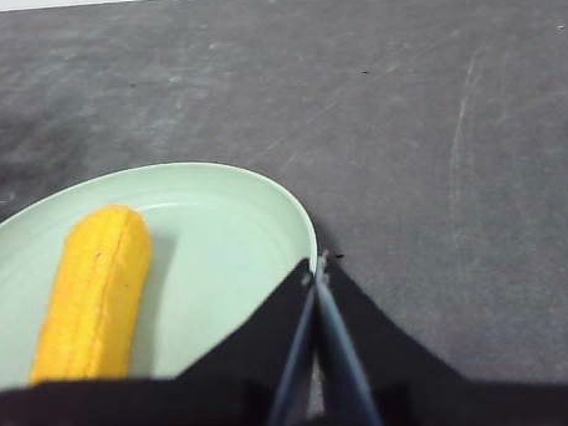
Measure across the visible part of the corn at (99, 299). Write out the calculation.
True size ≈ 4.0 cm
Edge pixels: (52, 289), (137, 307)
Apparent size = √((137 − 52)² + (307 − 289)²) = 87 px
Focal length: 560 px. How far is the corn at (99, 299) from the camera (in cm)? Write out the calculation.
Depth = focal length × true size ÷ apparent size = 560 × 4.0 ÷ 87 = 25.7 cm
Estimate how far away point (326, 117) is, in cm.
45.5
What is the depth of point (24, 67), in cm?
62.8
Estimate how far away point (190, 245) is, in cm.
33.0
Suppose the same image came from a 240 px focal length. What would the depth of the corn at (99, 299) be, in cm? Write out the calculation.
Depth = focal length × true size ÷ apparent size = 240 × 4.0 ÷ 87 = 11.0 cm
